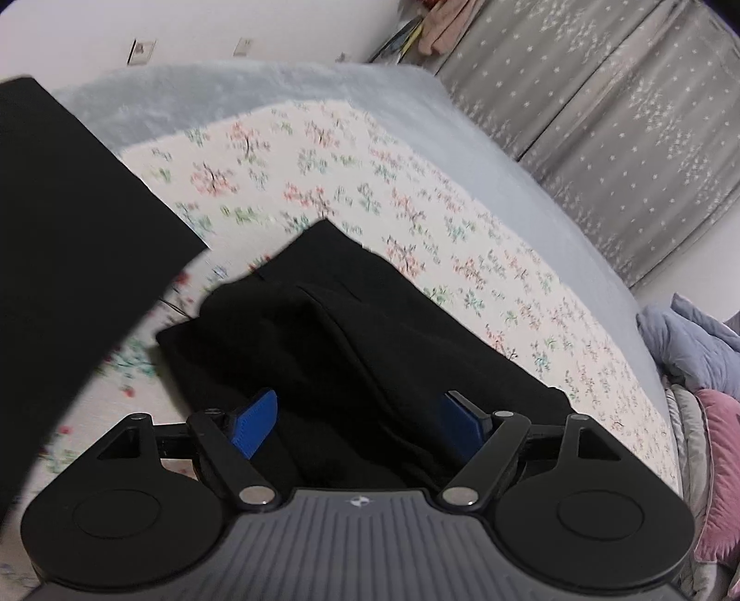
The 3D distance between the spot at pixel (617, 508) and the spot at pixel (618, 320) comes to 97.3 cm.
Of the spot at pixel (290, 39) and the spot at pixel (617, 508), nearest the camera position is the spot at pixel (617, 508).
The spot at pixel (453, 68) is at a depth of 169.1 cm.
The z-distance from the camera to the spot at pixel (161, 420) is 14.9 cm.
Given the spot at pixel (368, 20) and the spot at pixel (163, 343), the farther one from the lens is the spot at pixel (368, 20).
